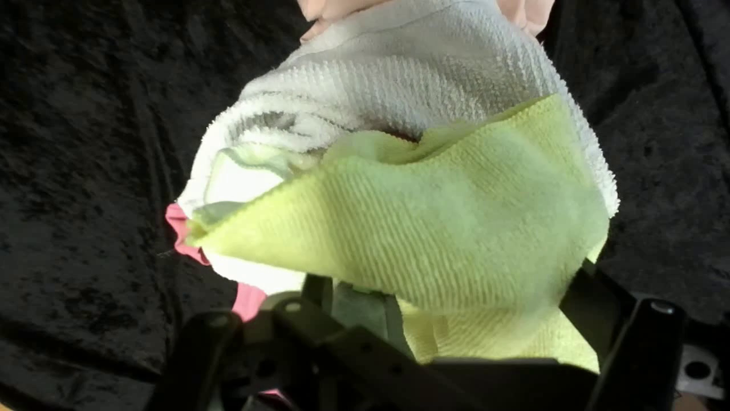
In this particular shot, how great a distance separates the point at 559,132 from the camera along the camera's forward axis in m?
0.155

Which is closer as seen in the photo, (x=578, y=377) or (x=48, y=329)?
(x=578, y=377)

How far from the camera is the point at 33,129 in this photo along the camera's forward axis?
31.6cm

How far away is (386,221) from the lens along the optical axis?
12.6 centimetres

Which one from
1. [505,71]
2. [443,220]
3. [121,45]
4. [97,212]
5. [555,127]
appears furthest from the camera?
[97,212]

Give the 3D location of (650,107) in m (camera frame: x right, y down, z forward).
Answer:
(0.196, -0.070, 0.290)

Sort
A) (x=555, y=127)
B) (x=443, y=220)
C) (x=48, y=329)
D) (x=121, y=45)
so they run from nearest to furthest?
(x=443, y=220), (x=555, y=127), (x=121, y=45), (x=48, y=329)

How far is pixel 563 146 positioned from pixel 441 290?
0.075 m

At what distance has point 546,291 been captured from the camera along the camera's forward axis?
137 millimetres

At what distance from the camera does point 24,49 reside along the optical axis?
291 mm

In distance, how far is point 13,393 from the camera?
17.36 inches

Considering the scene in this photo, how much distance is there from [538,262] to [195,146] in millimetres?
268

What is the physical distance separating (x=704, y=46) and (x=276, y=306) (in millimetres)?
318

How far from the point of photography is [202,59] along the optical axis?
29.0cm

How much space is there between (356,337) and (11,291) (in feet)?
1.440

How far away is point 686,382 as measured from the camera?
0.359 ft

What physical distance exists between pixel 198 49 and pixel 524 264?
0.851 ft

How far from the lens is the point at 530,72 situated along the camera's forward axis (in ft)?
0.613

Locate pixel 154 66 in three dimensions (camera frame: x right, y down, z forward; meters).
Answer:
(-0.149, -0.099, 0.293)

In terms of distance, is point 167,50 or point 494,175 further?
point 167,50

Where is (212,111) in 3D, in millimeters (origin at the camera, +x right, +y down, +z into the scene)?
(-113, -71, 305)

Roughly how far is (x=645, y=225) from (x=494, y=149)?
26.0 cm

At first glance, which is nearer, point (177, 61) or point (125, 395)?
point (177, 61)
